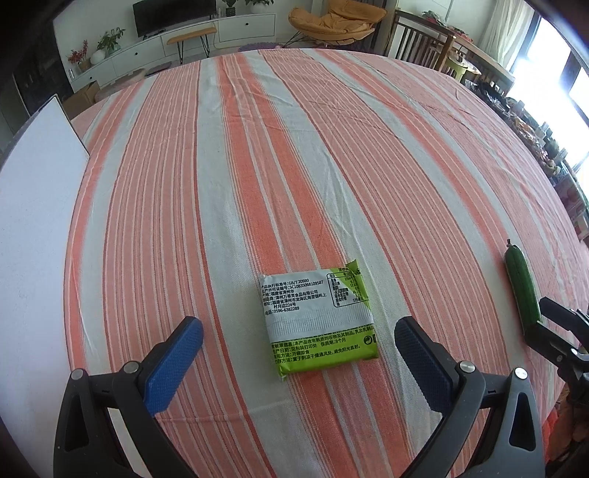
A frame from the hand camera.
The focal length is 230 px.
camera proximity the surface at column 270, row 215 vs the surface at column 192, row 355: the surface at column 192, row 355
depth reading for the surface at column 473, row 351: 11 centimetres
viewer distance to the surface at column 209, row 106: 19 centimetres
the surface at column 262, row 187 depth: 15 centimetres
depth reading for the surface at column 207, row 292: 12 centimetres
